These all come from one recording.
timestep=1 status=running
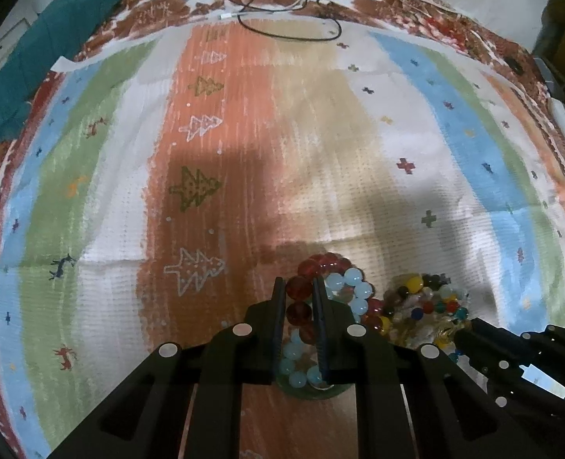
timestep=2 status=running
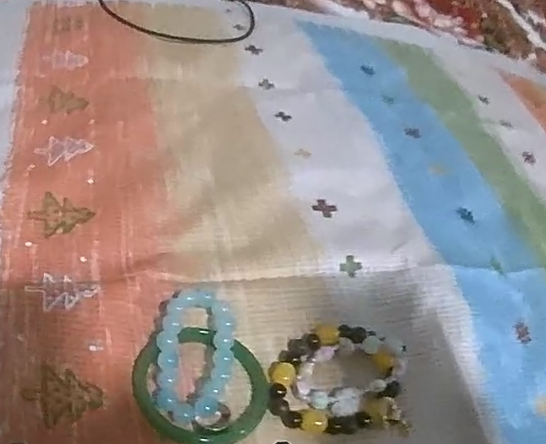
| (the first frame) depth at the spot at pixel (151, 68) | 23.8 centimetres. |
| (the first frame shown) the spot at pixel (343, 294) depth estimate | 14.6 centimetres. |
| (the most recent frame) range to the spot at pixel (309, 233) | 36.9 centimetres. |
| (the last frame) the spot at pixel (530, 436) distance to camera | 30.4 centimetres. |
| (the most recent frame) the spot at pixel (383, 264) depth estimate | 36.6 centimetres. |
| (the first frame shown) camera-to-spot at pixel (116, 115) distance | 20.6 centimetres. |
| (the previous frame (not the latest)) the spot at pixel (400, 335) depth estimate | 14.7 centimetres. |
